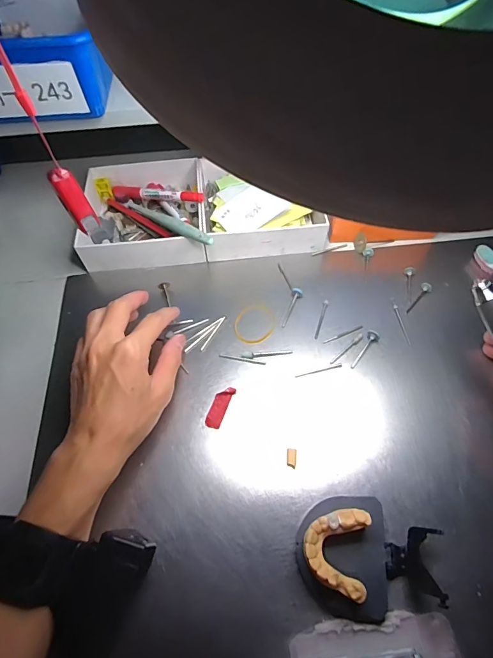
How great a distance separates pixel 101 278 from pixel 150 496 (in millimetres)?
243

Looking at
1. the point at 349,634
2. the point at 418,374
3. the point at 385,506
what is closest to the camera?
the point at 349,634

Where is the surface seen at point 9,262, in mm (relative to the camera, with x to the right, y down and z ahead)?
(-331, -92, 539)

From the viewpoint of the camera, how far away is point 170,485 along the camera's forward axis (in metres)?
0.302

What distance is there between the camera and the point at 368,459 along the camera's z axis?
0.307 metres

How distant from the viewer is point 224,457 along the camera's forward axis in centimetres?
31.4

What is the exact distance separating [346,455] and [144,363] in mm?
175

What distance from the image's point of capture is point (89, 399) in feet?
0.919

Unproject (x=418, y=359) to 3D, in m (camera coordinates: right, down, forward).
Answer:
(0.157, 0.028, 0.352)

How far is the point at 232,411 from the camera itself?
33.3 cm

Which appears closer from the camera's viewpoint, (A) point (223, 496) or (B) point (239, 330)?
(A) point (223, 496)

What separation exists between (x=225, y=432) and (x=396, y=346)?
176 millimetres

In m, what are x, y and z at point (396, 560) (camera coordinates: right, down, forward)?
(0.103, 0.159, 0.265)

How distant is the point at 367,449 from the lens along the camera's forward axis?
31.0cm

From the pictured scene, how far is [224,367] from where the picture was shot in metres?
0.355

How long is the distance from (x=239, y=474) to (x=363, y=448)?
0.101 metres

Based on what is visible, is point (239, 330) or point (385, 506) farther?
point (239, 330)

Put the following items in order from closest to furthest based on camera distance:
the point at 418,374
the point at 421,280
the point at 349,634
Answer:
the point at 349,634
the point at 418,374
the point at 421,280

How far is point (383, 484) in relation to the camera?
29.9cm

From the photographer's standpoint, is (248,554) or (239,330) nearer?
(248,554)

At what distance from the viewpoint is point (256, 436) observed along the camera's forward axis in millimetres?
319

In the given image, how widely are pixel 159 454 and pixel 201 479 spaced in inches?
1.58

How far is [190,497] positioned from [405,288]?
28.4 cm
